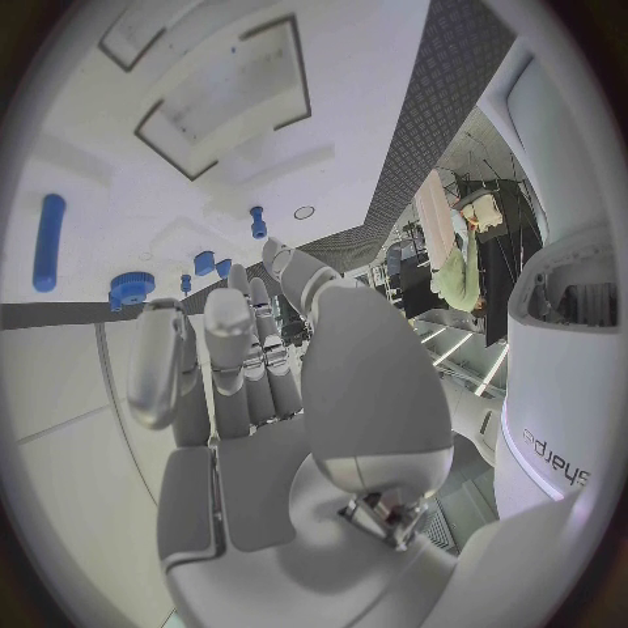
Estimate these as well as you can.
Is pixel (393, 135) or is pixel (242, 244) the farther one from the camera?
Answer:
pixel (242, 244)
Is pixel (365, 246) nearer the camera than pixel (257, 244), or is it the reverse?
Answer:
pixel (257, 244)
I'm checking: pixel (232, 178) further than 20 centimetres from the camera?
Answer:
no
